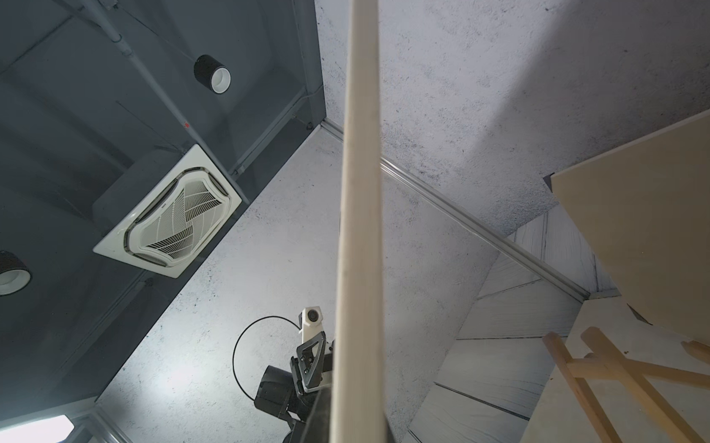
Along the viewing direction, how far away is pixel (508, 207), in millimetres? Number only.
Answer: 801
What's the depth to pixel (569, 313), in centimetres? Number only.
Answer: 79.1
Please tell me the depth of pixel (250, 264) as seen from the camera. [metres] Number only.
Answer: 0.879
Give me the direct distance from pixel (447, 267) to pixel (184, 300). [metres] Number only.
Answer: 0.811
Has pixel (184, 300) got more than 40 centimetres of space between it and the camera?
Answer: yes
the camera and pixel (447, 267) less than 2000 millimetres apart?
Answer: yes
